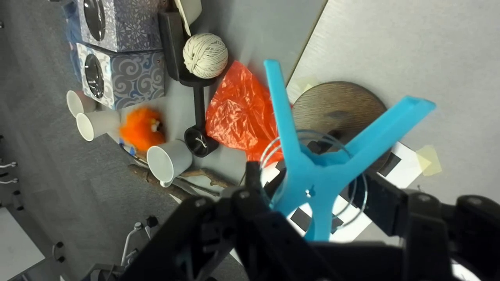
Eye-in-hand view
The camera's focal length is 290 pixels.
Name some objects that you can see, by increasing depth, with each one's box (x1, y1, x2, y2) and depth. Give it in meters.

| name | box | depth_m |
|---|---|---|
| round wooden board | [292, 82, 389, 171] | 0.447 |
| ball of white string | [183, 33, 228, 79] | 0.502 |
| patterned tissue box | [78, 0, 165, 52] | 0.507 |
| black plastic scoop | [158, 11, 219, 157] | 0.542 |
| red plastic bag | [205, 61, 283, 164] | 0.548 |
| patterned tissue box | [77, 44, 165, 110] | 0.571 |
| wooden stick | [180, 168, 236, 189] | 0.654 |
| white cup | [146, 140, 193, 187] | 0.668 |
| orange fluffy toy | [120, 107, 165, 151] | 0.700 |
| wooden stick | [172, 178, 220, 197] | 0.747 |
| white cup | [76, 110, 121, 141] | 0.785 |
| wooden stick | [128, 164, 193, 201] | 0.831 |
| white cup | [66, 90, 96, 118] | 0.864 |

